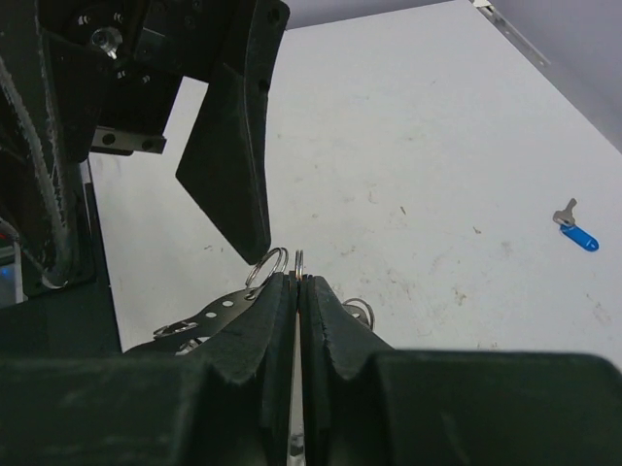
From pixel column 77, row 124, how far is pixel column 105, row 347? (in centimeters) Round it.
About 30cm.

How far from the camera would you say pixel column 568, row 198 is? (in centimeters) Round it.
About 55cm.

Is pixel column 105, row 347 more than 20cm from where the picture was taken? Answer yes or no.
Yes.

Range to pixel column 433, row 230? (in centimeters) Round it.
About 51cm.

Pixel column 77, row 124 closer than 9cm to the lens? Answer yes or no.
No.

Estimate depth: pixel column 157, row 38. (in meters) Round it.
About 0.17m.

